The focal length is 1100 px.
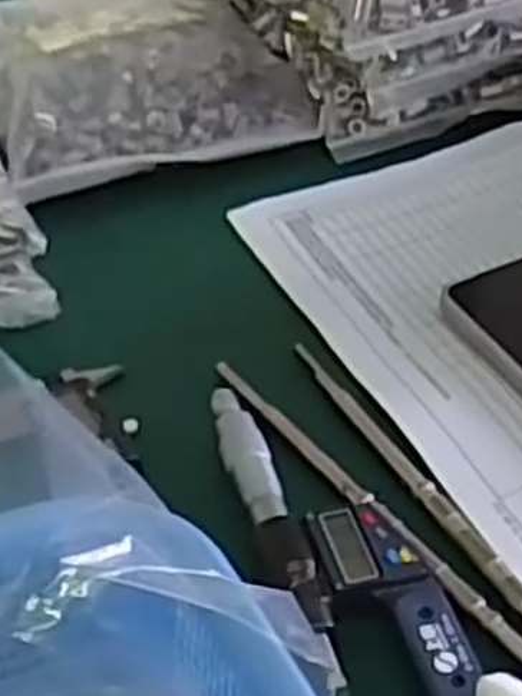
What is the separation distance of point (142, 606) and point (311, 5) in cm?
47.1

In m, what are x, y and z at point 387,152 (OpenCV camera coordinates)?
(0.071, -0.106, 0.625)

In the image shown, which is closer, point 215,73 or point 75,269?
point 75,269

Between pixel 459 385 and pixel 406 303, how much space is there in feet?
0.21

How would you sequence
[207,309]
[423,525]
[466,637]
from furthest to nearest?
[207,309] → [423,525] → [466,637]

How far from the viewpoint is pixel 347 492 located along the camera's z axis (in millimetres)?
423

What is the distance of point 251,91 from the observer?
2.098ft

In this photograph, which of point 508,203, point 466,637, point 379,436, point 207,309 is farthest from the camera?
point 508,203

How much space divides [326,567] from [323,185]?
28.1 centimetres

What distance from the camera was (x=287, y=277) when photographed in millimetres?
547

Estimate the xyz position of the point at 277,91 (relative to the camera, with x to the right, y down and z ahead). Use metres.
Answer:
(0.011, -0.142, 0.648)

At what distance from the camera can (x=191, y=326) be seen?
1.715 feet

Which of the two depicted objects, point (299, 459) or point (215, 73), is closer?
point (299, 459)

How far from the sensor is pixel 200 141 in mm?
622

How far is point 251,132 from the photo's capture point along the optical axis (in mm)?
630

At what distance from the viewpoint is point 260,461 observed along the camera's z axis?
0.43 meters

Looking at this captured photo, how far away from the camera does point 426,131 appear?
2.083 feet

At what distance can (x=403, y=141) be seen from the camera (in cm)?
63.0

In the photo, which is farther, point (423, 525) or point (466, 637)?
point (423, 525)

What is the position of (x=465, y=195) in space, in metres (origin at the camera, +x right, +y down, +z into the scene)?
(0.109, -0.080, 0.596)

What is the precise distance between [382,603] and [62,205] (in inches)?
12.03

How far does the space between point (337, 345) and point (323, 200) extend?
0.395ft
